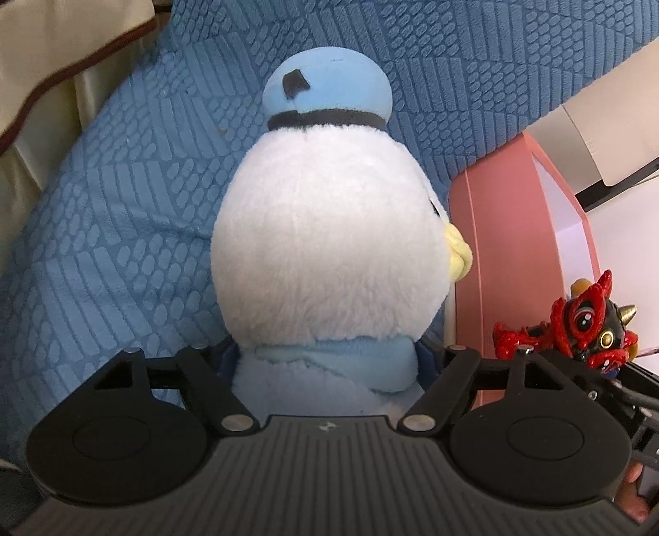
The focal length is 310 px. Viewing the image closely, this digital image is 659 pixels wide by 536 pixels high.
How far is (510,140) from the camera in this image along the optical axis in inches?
11.08

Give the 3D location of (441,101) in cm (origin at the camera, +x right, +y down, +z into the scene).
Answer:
(10.2, -15.8, 26.0)

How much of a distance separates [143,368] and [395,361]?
87 mm

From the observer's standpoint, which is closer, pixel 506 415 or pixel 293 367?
pixel 506 415

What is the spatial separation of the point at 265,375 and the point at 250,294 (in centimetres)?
2.8

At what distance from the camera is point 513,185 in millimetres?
268

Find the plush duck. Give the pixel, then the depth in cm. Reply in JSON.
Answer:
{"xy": [325, 256], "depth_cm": 9.7}

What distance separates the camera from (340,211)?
0.100m

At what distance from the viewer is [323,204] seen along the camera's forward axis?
0.100 meters

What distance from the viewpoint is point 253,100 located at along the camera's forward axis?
242 millimetres

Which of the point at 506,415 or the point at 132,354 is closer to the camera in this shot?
the point at 506,415

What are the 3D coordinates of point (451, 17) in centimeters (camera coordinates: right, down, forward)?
(9.1, -19.7, 17.5)

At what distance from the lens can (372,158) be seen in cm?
10.9

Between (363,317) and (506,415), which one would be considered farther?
(363,317)

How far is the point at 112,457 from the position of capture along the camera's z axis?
1.48 inches

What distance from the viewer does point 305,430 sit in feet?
0.184

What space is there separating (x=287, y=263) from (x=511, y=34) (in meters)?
0.268

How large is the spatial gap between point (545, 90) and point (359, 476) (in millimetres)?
336
